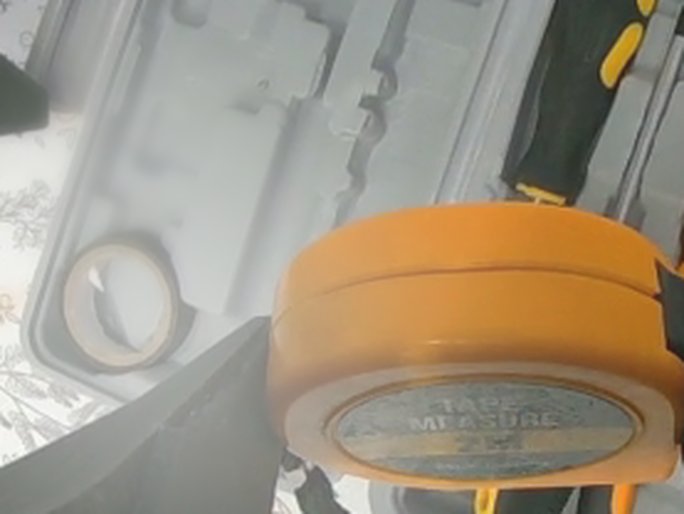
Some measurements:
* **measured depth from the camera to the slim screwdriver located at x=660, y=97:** 249mm.
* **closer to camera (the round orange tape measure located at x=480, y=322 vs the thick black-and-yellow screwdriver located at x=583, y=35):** The round orange tape measure.
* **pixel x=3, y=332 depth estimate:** 360mm.
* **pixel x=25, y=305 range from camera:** 328mm.
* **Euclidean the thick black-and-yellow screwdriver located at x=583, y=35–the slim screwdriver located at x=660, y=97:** 26mm.
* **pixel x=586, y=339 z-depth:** 112mm.
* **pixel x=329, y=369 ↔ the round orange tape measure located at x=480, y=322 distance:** 19mm.
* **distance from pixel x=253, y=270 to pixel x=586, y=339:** 203mm.
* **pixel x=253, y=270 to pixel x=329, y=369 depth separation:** 188mm.
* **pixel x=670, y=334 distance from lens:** 118mm.
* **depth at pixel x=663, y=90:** 249mm.
